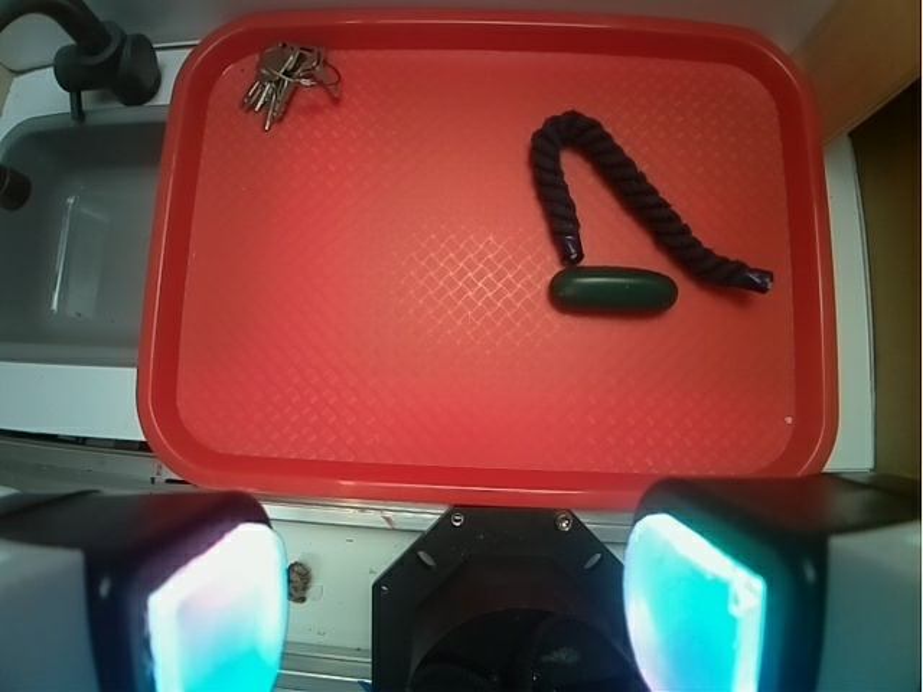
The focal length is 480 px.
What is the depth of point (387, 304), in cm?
29.5
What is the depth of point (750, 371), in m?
0.281
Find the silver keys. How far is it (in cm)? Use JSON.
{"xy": [283, 80], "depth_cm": 30.2}
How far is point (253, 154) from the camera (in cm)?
30.6
